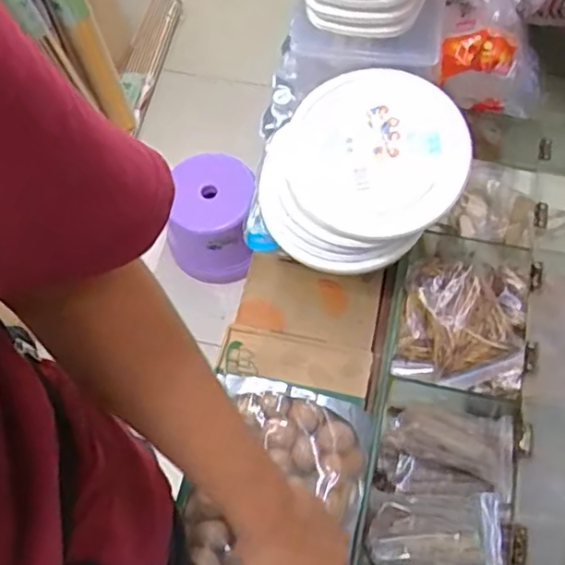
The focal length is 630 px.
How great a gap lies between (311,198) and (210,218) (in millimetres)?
653

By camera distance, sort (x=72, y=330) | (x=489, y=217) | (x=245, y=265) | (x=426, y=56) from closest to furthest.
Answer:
(x=72, y=330) < (x=426, y=56) < (x=489, y=217) < (x=245, y=265)

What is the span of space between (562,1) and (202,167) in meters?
0.78

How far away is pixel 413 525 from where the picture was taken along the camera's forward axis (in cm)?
67.2

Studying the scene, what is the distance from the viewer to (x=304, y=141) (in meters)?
0.77

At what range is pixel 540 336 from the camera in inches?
28.87

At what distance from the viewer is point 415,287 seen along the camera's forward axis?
0.78 metres

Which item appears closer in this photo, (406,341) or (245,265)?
(406,341)

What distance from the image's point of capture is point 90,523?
0.39m

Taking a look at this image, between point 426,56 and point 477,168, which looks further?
point 477,168

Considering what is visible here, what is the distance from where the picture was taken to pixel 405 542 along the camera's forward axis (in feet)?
2.15

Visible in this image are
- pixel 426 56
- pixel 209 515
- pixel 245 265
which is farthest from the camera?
pixel 245 265

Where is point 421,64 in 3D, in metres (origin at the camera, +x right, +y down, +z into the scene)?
(0.165, -0.260, 0.738)

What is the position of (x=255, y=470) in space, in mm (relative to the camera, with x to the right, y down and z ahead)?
(-19, 131, 445)

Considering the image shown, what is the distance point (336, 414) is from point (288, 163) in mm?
309

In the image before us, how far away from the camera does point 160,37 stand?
5.998 feet

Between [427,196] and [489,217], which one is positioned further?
[489,217]

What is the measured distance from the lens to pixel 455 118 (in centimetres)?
72.0

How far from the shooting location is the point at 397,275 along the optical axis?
830mm

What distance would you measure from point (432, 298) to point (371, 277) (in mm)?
107

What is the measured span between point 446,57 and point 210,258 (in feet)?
2.51

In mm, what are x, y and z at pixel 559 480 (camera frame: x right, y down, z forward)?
(299, 213, 679)

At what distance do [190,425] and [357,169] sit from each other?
411 mm
